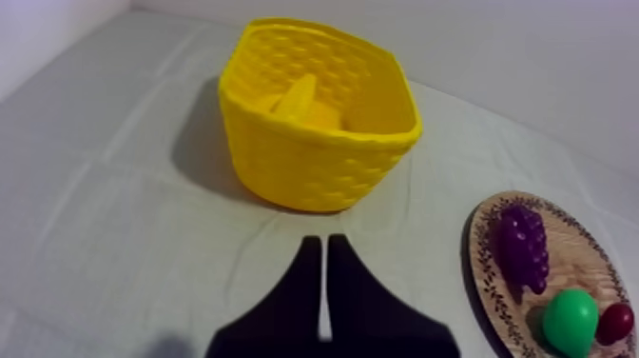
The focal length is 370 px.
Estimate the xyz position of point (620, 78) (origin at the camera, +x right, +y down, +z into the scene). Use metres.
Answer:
(0.698, -0.239, 0.613)

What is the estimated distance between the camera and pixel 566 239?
458 millimetres

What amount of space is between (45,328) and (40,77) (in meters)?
0.40

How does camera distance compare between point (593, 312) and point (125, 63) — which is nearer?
point (593, 312)

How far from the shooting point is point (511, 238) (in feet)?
1.23

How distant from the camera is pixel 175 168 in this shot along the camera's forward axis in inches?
14.53

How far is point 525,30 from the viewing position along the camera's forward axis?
599 mm

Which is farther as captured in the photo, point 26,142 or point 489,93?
point 489,93

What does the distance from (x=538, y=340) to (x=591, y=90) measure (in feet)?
2.09

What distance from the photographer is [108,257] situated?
0.881 ft

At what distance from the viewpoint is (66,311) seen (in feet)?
0.72

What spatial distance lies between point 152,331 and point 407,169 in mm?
365

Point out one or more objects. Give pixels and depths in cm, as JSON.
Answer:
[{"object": "basket", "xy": [304, 167], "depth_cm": 31.0}, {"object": "banana", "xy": [298, 98], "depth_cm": 49.9}]

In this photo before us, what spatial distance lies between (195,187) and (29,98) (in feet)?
0.99

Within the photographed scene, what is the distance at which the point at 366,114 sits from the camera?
1.536ft

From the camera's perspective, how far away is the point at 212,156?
0.40m

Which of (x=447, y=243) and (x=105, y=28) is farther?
(x=105, y=28)

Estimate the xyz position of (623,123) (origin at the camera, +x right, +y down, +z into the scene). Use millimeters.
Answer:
(766, -147, 682)
